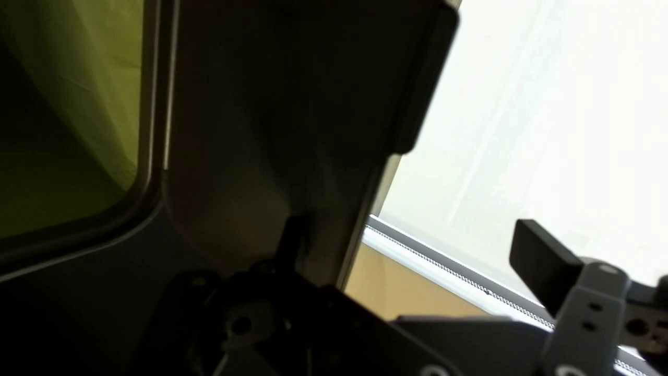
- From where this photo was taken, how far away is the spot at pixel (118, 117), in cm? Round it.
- 19 cm.
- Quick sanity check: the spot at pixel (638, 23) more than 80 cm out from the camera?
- Nope.
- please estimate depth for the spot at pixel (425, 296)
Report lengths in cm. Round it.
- 72 cm.
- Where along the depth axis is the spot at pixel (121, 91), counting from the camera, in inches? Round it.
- 7 in.
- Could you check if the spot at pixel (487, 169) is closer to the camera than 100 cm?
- Yep.
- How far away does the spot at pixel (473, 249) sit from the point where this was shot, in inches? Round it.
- 29 in.
